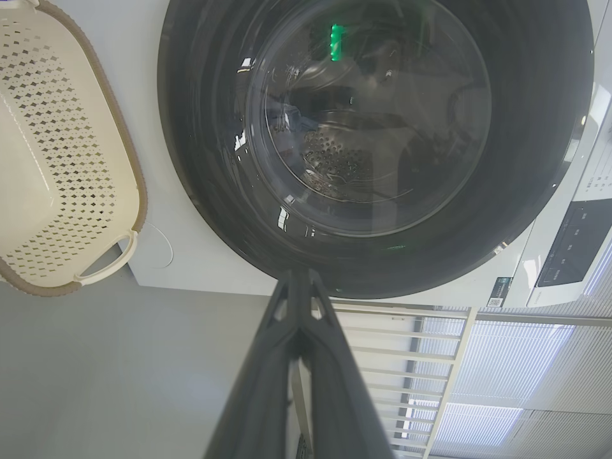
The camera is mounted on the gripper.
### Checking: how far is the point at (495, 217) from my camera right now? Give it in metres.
0.371

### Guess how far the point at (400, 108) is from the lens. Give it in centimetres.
38.2

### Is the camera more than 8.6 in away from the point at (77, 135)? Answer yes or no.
yes

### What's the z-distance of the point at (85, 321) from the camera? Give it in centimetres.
50.3

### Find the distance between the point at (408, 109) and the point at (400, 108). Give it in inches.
0.4

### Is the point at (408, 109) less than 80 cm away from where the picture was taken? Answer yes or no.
yes

